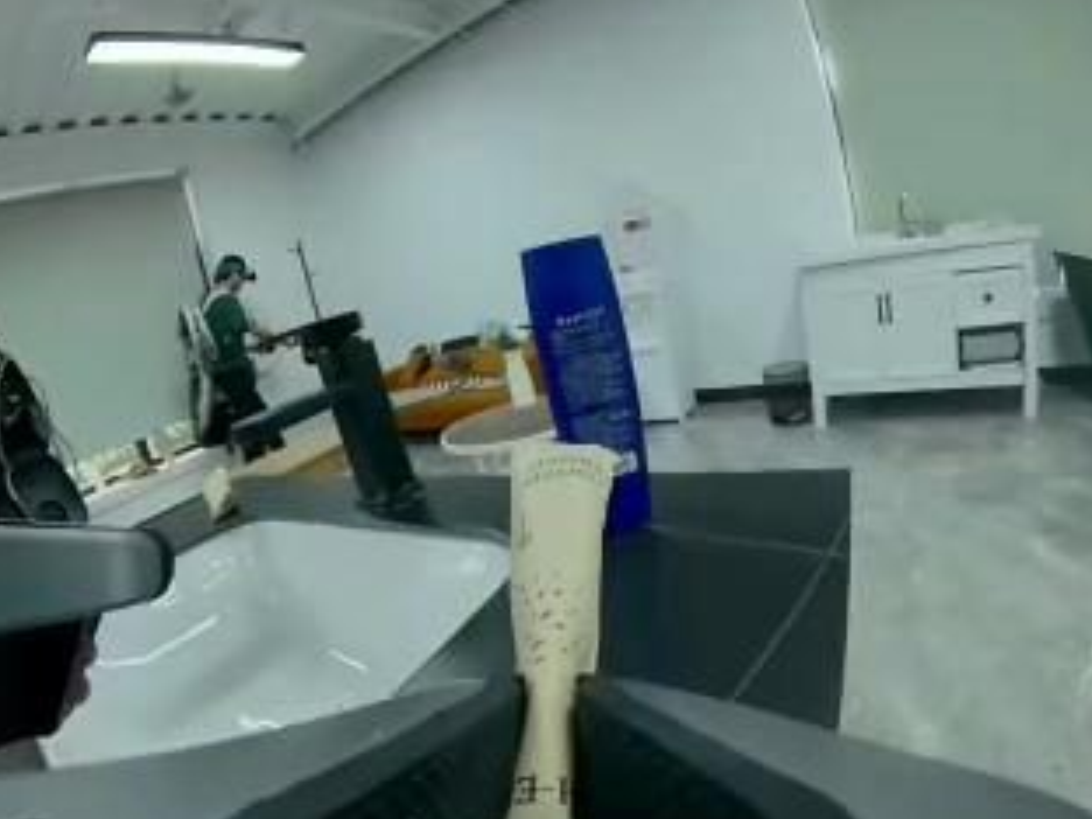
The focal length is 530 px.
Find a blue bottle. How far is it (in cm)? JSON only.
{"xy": [572, 383], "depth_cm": 30.5}
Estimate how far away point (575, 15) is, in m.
2.650
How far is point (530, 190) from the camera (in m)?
3.212
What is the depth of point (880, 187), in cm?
226.7
